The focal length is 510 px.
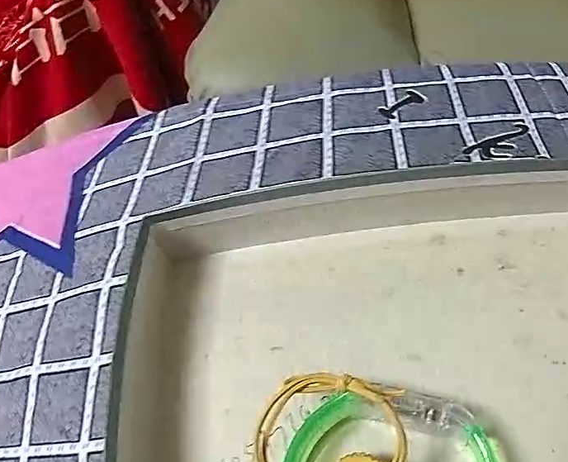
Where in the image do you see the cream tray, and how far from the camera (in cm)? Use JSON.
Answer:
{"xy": [471, 285], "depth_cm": 20.1}

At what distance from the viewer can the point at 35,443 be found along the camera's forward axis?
206 millimetres

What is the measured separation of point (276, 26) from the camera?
1.720ft

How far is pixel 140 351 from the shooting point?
0.20 meters

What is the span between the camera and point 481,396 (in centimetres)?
16.9

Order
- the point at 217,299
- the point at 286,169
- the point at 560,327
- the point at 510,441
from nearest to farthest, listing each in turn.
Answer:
the point at 510,441 < the point at 560,327 < the point at 217,299 < the point at 286,169

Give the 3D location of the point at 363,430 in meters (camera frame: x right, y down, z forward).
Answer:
(0.028, 0.072, 0.172)

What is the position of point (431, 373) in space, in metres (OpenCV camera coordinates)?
(0.055, 0.053, 0.180)

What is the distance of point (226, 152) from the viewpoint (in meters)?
0.30

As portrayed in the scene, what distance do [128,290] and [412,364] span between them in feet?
0.39

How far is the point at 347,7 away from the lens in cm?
54.9

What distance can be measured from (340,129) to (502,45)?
0.34m

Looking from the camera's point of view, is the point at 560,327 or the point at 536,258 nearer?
the point at 560,327

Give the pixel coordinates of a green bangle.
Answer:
(492,459)

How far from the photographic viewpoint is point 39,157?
0.36m

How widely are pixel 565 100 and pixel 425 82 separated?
88 mm

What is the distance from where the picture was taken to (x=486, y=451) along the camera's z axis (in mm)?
150

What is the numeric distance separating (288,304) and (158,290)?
6.0 centimetres

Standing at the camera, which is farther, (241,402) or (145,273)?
(145,273)
